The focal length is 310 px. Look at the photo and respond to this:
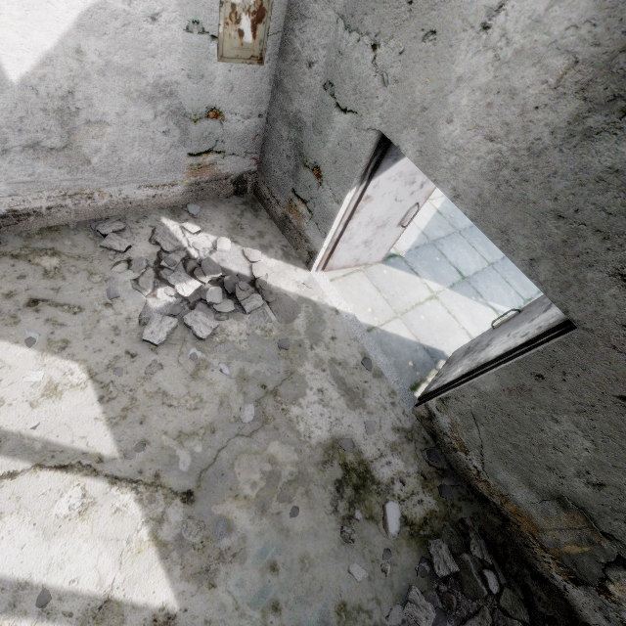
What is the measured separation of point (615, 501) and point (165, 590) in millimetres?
3642

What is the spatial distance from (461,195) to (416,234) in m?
3.85

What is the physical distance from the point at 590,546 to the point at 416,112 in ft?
13.4

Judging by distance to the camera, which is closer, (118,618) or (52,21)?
(118,618)

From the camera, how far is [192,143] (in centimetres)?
400

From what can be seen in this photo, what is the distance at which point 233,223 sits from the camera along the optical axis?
4.79 m

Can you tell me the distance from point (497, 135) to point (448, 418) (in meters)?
2.81

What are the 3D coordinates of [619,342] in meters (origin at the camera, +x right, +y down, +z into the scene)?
(2.07, 0.20, 2.12)

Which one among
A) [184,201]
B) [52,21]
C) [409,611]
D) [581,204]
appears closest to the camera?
[581,204]

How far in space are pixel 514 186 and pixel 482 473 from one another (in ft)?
9.75

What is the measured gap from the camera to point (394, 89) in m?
2.74

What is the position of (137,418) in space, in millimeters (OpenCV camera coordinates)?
(-1715, 1027, 3057)

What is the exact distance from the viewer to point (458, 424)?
11.5 ft

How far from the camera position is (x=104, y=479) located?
2.73 metres

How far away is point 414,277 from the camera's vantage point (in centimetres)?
559

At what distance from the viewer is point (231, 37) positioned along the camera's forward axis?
3289mm

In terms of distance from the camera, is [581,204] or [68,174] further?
[68,174]

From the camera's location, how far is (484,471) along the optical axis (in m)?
3.42

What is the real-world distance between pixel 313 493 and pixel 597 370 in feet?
8.73

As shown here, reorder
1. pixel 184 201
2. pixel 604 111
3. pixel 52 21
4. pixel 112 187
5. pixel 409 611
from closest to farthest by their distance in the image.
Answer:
pixel 604 111, pixel 52 21, pixel 409 611, pixel 112 187, pixel 184 201

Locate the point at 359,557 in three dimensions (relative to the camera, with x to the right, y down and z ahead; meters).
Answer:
(0.45, 2.35, 3.02)

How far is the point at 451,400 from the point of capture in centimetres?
345
